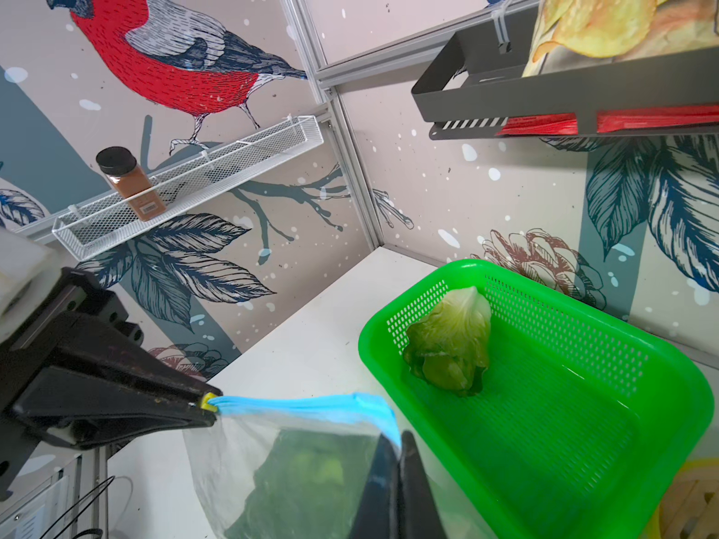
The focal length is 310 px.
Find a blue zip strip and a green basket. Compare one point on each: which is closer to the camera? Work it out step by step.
Blue zip strip: pixel (247, 406), depth: about 18.7 cm
Green basket: pixel (563, 450), depth: about 37.7 cm
Comparison: 18.7 < 37.7
Closer to the camera: blue zip strip
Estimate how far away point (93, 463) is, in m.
0.573
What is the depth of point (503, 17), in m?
0.361
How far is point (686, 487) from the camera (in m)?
0.297
